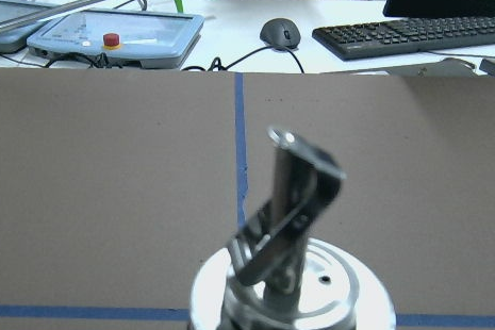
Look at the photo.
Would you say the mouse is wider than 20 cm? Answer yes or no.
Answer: No.
